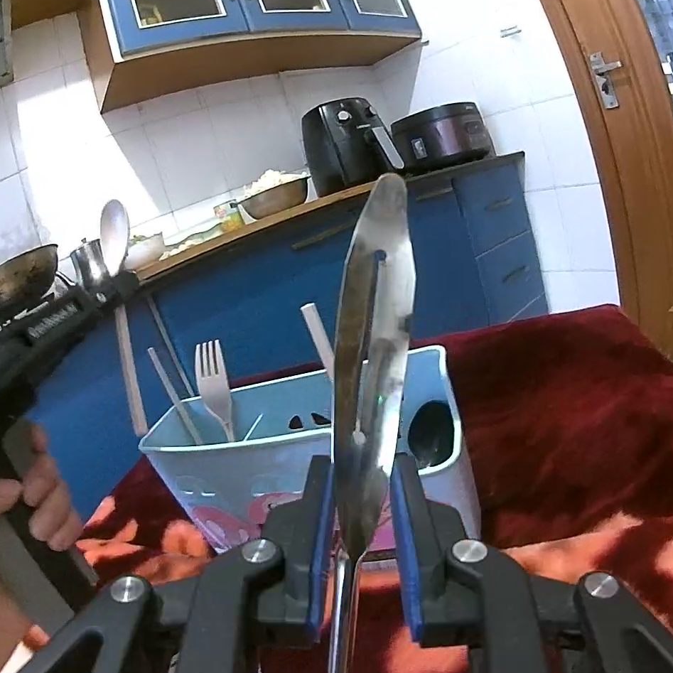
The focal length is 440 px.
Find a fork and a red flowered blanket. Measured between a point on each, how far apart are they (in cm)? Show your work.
Fork: at (214, 377), depth ≈ 27.9 cm
Red flowered blanket: at (607, 434), depth ≈ 26.0 cm
Offset across the image ≈ 26.9 cm
Depth offset = 27.9 − 26.0 = 1.9 cm
Total distance = √(offset across the image² + depth offset²) = √(26.9² + 1.9²) = 27.0 cm
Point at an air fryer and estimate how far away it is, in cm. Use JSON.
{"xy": [345, 143], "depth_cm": 111.4}
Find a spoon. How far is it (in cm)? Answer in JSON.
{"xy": [115, 235], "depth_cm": 25.5}
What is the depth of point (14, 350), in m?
0.136
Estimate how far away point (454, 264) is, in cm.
115.1
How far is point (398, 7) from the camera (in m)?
1.191
